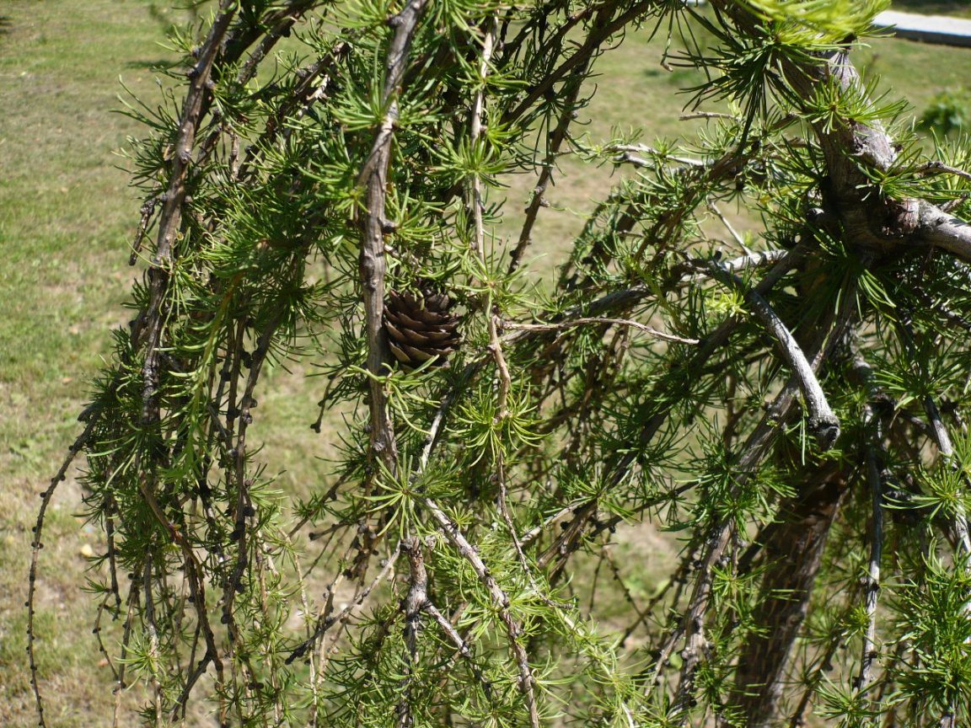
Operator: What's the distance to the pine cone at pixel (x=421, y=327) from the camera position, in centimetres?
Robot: Measured from the camera, the pine cone at pixel (x=421, y=327) is 44.4 centimetres away.
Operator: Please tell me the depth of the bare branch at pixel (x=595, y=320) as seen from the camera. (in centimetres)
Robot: From the lens, the bare branch at pixel (x=595, y=320) is about 46.4 centimetres away.
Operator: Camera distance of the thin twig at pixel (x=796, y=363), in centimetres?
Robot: The thin twig at pixel (x=796, y=363) sits 50.5 centimetres from the camera.
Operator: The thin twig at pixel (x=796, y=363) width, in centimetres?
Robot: The width across the thin twig at pixel (x=796, y=363) works out to 0.8 centimetres.
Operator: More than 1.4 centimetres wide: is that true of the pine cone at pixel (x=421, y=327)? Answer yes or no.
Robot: yes
